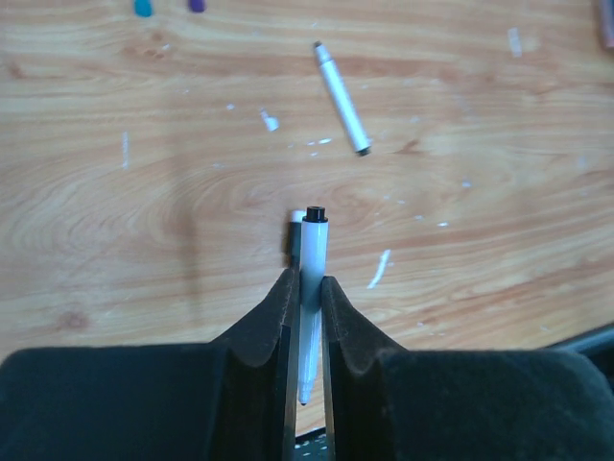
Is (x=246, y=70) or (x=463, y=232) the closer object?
(x=246, y=70)

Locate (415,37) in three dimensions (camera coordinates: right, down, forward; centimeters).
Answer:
(8.4, -15.9, 30.2)

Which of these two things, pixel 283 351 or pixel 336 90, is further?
pixel 336 90

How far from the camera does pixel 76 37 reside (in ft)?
0.70

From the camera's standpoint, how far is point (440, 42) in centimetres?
31.2

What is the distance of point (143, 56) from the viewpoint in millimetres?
226

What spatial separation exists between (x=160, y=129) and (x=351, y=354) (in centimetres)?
20.8

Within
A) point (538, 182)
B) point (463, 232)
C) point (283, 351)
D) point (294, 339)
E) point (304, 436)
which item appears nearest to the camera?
point (283, 351)

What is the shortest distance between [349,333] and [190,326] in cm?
18.2

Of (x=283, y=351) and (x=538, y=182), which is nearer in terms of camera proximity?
(x=283, y=351)

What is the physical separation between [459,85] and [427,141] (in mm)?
61

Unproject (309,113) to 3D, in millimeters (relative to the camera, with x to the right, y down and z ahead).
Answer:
(-3, -86, 268)

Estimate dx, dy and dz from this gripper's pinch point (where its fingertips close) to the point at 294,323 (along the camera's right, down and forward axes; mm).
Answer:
(-4, 5, -48)

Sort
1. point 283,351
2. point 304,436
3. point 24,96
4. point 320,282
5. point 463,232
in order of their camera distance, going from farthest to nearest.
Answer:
1. point 463,232
2. point 304,436
3. point 24,96
4. point 320,282
5. point 283,351

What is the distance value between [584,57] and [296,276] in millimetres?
426

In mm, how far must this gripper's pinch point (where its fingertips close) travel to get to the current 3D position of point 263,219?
117

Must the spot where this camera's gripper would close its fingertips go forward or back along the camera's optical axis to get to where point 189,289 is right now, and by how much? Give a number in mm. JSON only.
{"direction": "forward", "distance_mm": 91}

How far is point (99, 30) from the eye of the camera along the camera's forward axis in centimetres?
21.7

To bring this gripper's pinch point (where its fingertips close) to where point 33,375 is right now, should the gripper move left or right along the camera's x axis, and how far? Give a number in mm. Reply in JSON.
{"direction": "left", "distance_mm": 24}

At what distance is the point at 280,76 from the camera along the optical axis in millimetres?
260

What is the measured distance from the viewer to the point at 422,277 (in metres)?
0.31

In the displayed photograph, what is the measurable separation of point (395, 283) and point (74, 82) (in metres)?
0.26

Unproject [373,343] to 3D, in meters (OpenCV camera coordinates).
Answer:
(0.013, 0.024, 0.081)

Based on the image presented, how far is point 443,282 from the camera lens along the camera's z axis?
0.32m

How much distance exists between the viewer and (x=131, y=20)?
0.731 ft

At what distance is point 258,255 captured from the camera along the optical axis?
25.7 cm

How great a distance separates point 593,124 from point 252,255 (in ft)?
1.27
